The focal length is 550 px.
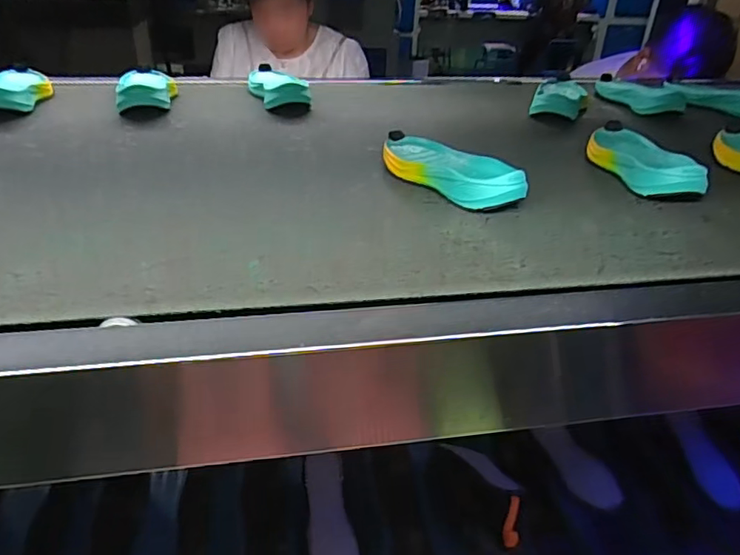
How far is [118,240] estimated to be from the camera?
18.67 inches

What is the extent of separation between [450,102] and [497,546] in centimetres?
66.6

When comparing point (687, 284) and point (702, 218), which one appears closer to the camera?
point (687, 284)

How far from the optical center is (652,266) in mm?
468

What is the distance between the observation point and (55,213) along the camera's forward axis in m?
0.521

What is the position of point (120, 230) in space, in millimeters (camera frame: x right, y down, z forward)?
(-221, -42, 488)

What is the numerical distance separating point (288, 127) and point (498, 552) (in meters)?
0.643

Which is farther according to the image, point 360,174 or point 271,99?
point 271,99

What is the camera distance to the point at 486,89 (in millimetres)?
1000

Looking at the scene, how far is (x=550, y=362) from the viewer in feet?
2.583

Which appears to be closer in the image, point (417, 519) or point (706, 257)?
point (706, 257)

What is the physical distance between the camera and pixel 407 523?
78.1 cm

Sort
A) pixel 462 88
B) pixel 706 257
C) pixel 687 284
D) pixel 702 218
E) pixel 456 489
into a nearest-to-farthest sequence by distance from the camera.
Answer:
pixel 687 284 < pixel 706 257 < pixel 702 218 < pixel 456 489 < pixel 462 88

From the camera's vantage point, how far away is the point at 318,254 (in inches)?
18.36

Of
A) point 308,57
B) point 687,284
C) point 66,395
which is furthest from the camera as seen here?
point 308,57

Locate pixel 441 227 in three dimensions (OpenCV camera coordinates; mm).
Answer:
(67, -47, 520)

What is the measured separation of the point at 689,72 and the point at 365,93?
861mm

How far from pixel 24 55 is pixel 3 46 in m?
0.092

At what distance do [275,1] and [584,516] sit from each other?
1.363 m

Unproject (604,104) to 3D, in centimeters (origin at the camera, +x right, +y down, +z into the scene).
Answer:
(42.0, -31.0, 99.3)

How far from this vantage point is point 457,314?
391 mm

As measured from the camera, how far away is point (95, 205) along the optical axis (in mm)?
538

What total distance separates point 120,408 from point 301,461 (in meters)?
0.252
